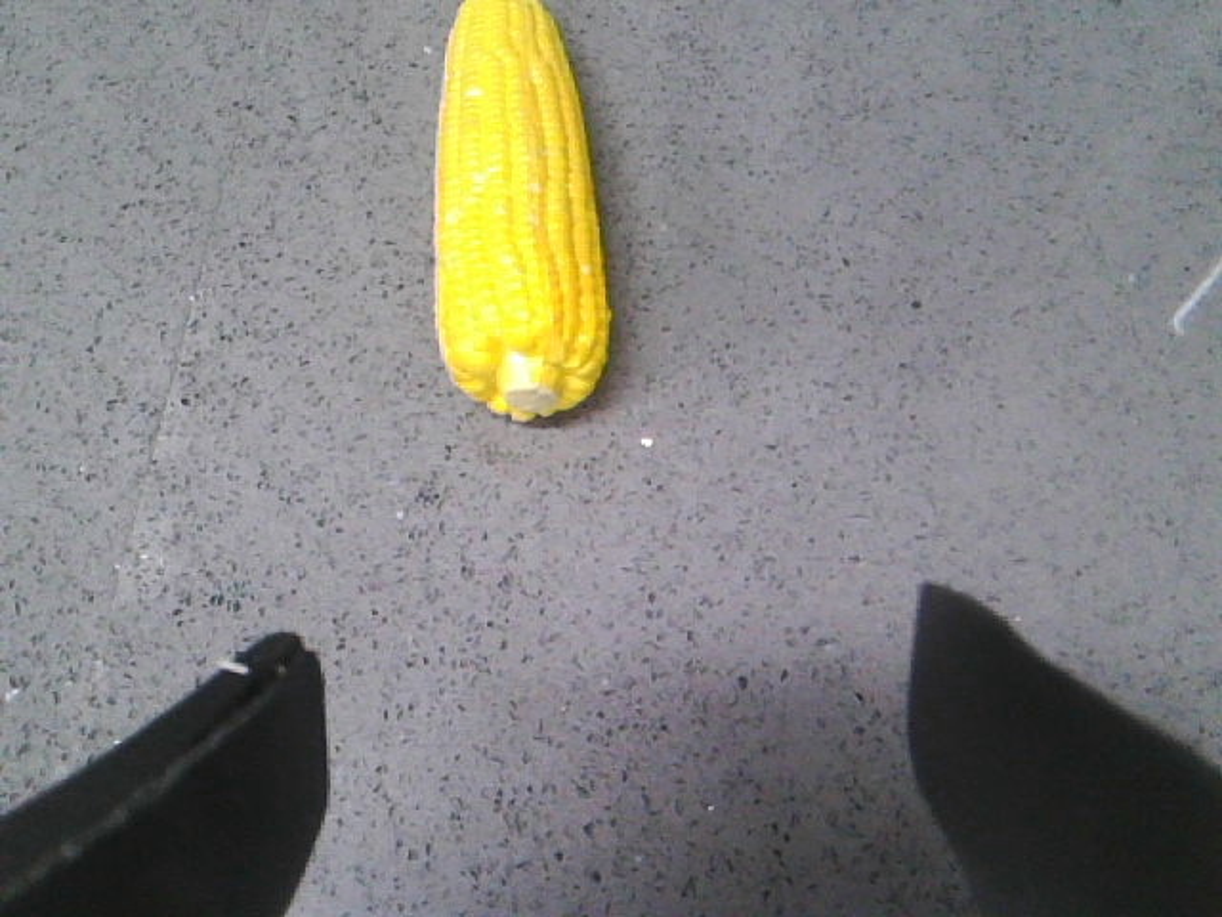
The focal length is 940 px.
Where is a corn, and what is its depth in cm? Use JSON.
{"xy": [518, 213], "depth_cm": 26.8}
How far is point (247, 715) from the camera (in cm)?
9.4
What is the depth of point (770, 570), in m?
0.269
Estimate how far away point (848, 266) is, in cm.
31.9
